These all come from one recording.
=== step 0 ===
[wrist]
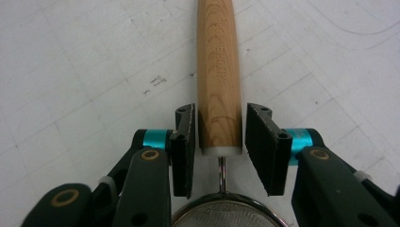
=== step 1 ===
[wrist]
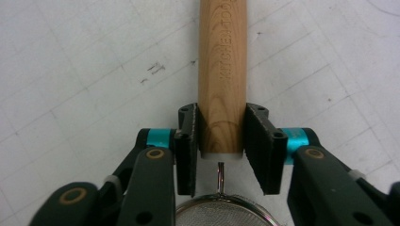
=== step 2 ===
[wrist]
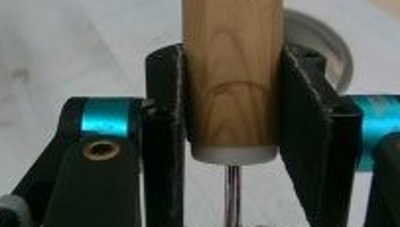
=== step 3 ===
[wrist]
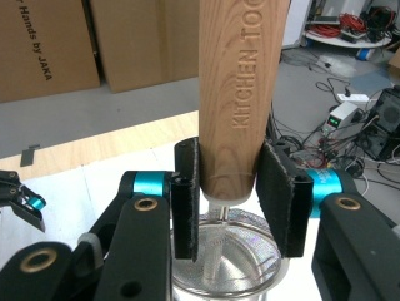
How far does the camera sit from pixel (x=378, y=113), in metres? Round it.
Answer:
1.40
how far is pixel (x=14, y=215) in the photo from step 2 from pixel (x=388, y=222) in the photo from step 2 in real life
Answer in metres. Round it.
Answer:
0.06
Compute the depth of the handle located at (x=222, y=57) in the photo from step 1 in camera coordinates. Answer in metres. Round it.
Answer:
0.09
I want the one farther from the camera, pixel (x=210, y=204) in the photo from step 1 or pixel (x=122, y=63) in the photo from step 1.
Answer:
pixel (x=122, y=63) in the photo from step 1
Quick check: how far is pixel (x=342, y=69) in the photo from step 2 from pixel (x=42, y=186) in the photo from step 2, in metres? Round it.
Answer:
0.32
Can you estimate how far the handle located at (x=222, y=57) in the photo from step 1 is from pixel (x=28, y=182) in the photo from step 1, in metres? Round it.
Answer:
0.13
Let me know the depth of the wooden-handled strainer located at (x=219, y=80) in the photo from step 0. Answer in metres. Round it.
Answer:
0.09
